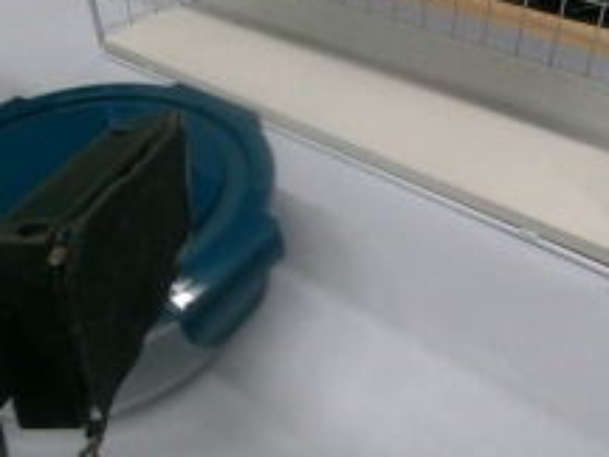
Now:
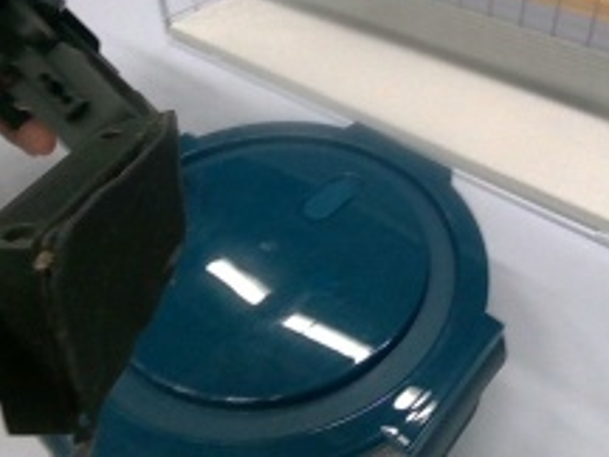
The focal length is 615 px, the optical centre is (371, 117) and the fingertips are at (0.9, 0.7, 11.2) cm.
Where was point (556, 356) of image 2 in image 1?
[467, 343]
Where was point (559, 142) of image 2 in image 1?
[485, 145]
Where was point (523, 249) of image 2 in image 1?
[442, 245]
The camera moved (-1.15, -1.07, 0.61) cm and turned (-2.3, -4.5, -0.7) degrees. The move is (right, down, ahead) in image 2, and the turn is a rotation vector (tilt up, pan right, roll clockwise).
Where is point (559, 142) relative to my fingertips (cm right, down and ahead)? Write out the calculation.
Same point in image 1: (485, 145)
Lens distortion: small
Without the rotation = (485, 145) rotated by (2.3, 4.5, 0.7) degrees = (535, 122)
Disparity in x = 535 − 559 = -24 px
Pixels from centre = 535 − 371 = 164 px
Depth = (focal length × move right − pixels from centre × move ahead) / disparity = (615 × (-1.15) − 164 × 0.61) / (-24) = (-707.25 − 100.04) / (-24) = -807.29 / (-24) = 33.6 cm
Right of the camera = (x − centre x) × depth / focal length = (559 − 371) × 33.6 / 615 = 10.3 cm
Down from the camera = (y − centre y) × depth / focal length = (142 − 117) × 33.6 / 615 = 1.4 cm
Offset = (right, down, depth) − fingertips = (10.3, 1.4, 33.6) − (0.9, 0.7, 11.2) = (9.4, 0.7, 22.4) cm
Would the fingertips close on that exact spot? no
